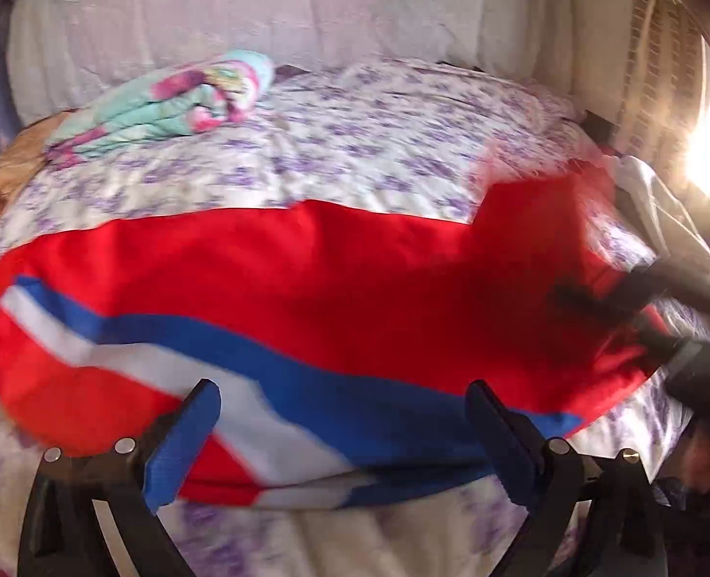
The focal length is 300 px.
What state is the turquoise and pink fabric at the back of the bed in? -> It is folded into a bundle.
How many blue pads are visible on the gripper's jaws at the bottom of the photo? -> Two
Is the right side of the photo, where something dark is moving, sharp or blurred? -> Blurred by motion
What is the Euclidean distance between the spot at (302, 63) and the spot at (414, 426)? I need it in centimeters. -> 88.0
